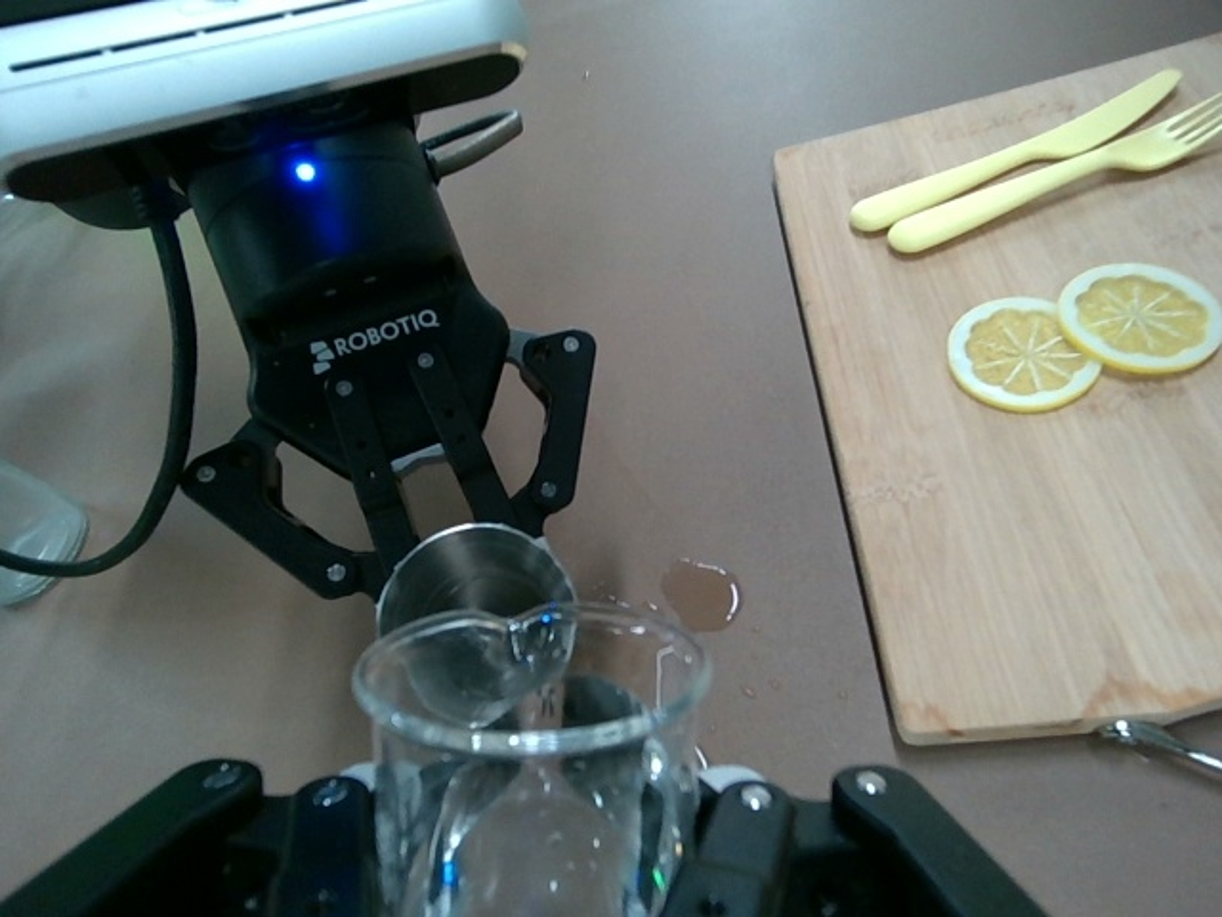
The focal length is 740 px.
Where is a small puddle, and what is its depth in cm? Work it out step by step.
Location: (701, 591)
Edges: (673, 564), (731, 622)
Size in pixels = √((731 − 673)² + (622 − 564)²) = 82 px
Physical size ≈ 3.6 cm
Distance = focal length × physical size / size in pixels = 740 × 3.6 / 82 = 32.5 cm
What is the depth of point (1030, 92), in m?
0.394
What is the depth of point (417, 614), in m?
0.181
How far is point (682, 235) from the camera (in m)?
0.437
